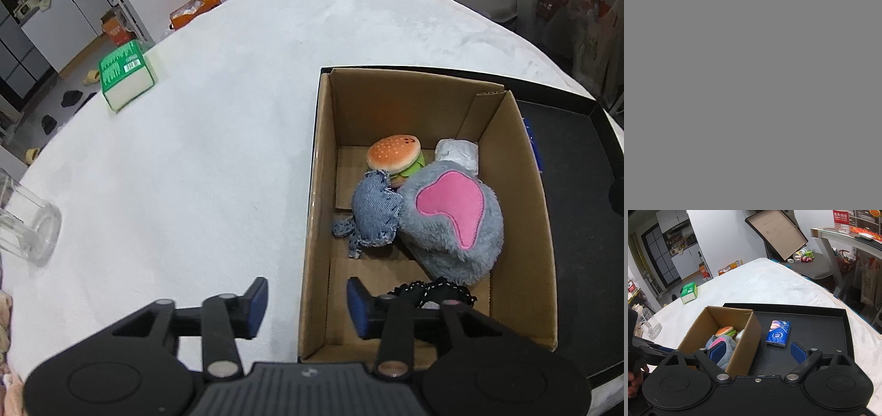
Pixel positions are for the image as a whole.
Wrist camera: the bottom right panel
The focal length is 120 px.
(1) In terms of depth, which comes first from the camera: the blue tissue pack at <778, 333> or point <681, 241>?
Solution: blue tissue pack at <778, 333>
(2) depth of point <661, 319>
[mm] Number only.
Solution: 552
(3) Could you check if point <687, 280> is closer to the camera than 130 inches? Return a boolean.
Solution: true
